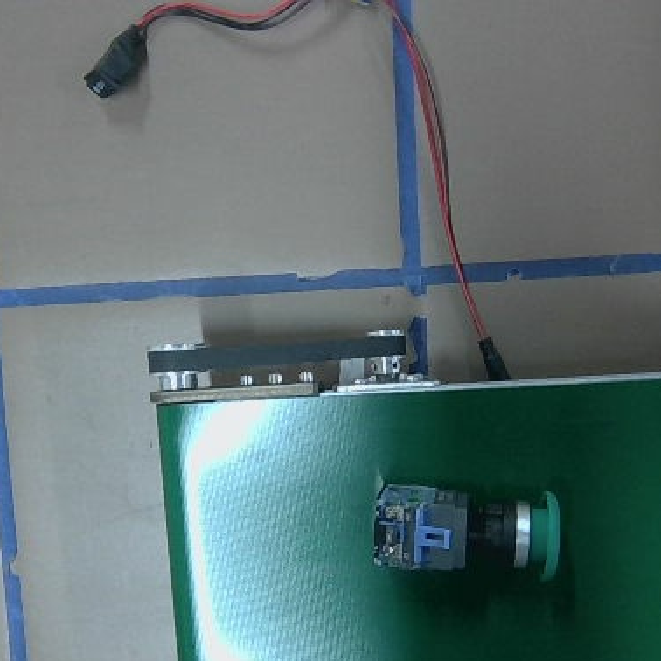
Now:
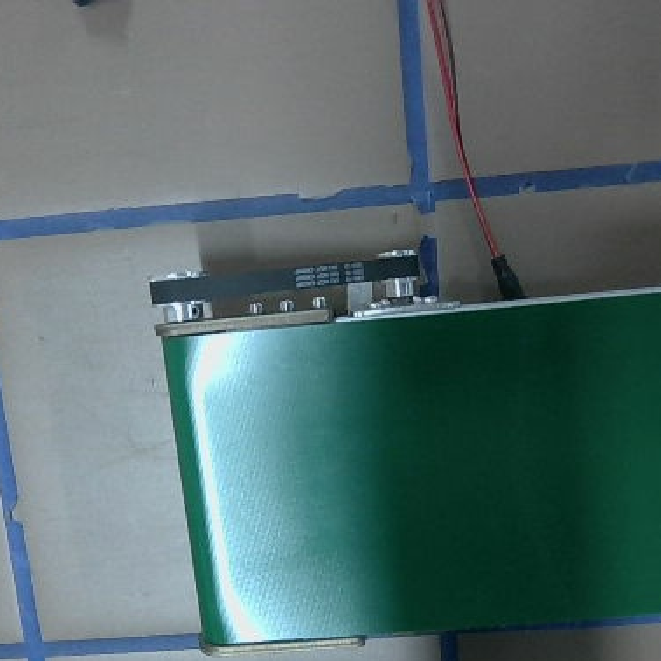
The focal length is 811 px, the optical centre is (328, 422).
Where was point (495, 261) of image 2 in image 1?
[482, 343]
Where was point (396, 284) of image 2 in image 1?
[383, 361]
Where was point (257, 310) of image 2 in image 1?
[248, 382]
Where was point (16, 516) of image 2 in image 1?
[14, 570]
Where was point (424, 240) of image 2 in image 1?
[414, 321]
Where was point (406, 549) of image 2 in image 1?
[382, 620]
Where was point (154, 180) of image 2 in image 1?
[163, 257]
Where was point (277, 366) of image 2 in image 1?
[265, 435]
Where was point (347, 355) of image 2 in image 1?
[332, 427]
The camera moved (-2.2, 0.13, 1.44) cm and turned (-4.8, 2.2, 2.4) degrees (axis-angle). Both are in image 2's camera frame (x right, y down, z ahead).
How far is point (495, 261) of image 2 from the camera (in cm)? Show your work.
Same point in image 1: (482, 343)
Lens distortion: small
With the camera's turn undone = (482, 343) rotated by (4.8, -2.2, -2.4) degrees = (447, 269)
Shift in x = 447 − 495 = -48 px
Pixels from centre = 447 − 328 = 119 px
Depth = (focal length × move right − pixels from centre × move ahead) ÷ shift = (811 × (-2.2) − 119 × 1.44) ÷ (-48) = (-1784.2 − 171.36) ÷ (-48) = -1955.56 ÷ (-48) = 40.7 cm
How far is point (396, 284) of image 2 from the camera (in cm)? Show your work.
Same point in image 1: (383, 361)
Lens distortion: small
With the camera's turn undone = (383, 361) rotated by (4.8, -2.2, -2.4) degrees = (348, 291)
Shift in x = 348 − 396 = -48 px
Pixels from centre = 348 − 328 = 20 px
Depth = (focal length × move right − pixels from centre × move ahead) ÷ shift = (811 × (-2.2) − 20 × 1.44) ÷ (-48) = (-1784.2 − 28.8) ÷ (-48) = -1813 ÷ (-48) = 37.8 cm
